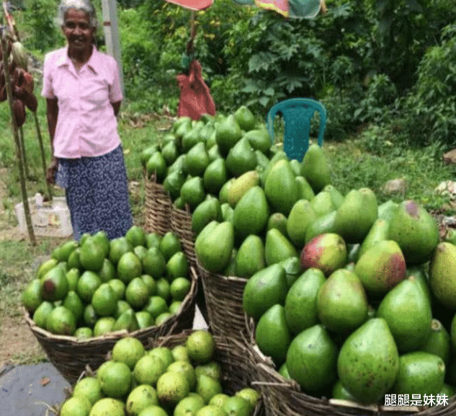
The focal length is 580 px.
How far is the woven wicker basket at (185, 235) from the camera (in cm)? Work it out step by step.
Endpoints: (185, 208), (195, 267)
Actual span ≈ 28.1 cm
Span in pixels = √((195 - 185)² + (267 - 208)²) = 60 px
Depth = focal length × actual span / span in pixels = 580 × 28.1 / 60 = 271.6 cm
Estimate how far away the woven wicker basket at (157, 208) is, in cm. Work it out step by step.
Endpoints: (154, 175), (154, 232)
Actual span ≈ 30.9 cm
Span in pixels = 232 - 175 = 57 px
Depth = focal length × actual span / span in pixels = 580 × 30.9 / 57 = 314.4 cm
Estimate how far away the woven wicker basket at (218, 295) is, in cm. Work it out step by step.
Endpoints: (196, 259), (240, 339)
Actual span ≈ 32.3 cm
Span in pixels = √((240 - 196)² + (339 - 259)²) = 91 px
Depth = focal length × actual span / span in pixels = 580 × 32.3 / 91 = 205.9 cm
